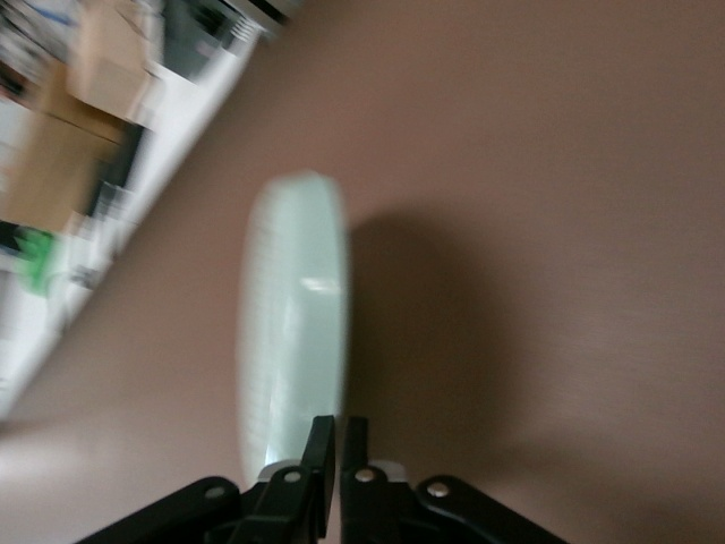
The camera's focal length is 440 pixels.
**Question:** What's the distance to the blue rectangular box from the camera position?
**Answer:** This image doesn't seem to have a blue rectangular box in it.

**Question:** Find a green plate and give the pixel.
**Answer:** [292, 329]

